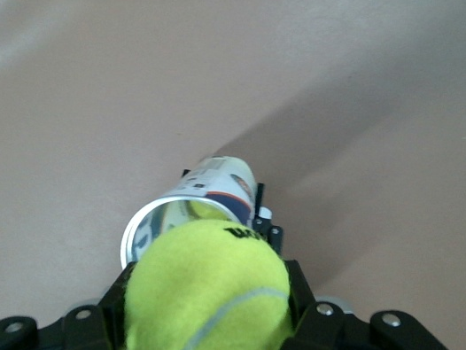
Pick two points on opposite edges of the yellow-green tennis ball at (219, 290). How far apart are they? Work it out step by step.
Actual size: about 6.1 cm
Edges: (127, 290), (289, 290)
Size in the image = 289 - 127 = 162 px
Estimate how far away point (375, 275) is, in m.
0.40
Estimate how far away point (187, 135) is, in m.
0.40
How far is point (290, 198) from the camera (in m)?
0.40
